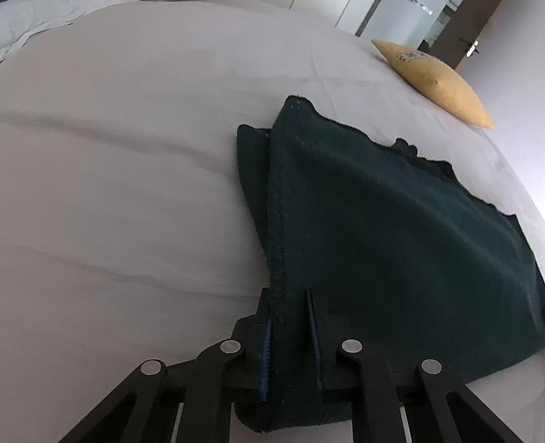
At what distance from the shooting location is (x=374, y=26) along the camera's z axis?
2.270 m

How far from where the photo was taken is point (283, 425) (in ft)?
0.275

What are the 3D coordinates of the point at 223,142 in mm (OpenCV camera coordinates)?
(-39, -62, 196)

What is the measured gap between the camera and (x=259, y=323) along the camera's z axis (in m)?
0.090

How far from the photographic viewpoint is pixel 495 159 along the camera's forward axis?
22.80 inches

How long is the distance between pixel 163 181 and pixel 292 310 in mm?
113

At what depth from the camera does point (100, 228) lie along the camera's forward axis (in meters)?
0.124

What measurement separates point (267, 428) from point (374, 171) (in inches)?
8.25

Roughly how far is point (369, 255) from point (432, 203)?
5.10 inches

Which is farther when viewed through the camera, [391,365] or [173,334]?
[173,334]

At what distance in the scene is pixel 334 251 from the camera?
14.4 centimetres

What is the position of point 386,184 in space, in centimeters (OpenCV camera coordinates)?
(9.5, -3.2, 20.0)

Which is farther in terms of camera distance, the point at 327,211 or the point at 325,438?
the point at 327,211

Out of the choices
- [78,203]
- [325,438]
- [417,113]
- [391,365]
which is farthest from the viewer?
[417,113]

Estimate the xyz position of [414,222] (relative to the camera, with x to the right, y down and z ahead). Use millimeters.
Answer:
(110, 0, 180)

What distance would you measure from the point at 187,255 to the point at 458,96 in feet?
2.760

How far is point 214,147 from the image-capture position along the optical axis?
0.621 feet

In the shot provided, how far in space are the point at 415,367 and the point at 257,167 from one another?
0.158m

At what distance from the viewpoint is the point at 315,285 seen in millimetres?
125

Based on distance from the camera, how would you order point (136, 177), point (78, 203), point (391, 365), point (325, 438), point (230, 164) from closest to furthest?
point (391, 365)
point (325, 438)
point (78, 203)
point (136, 177)
point (230, 164)

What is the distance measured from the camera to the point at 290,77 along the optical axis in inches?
12.84

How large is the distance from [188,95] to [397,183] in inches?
8.58

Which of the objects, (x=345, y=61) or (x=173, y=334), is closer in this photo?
(x=173, y=334)
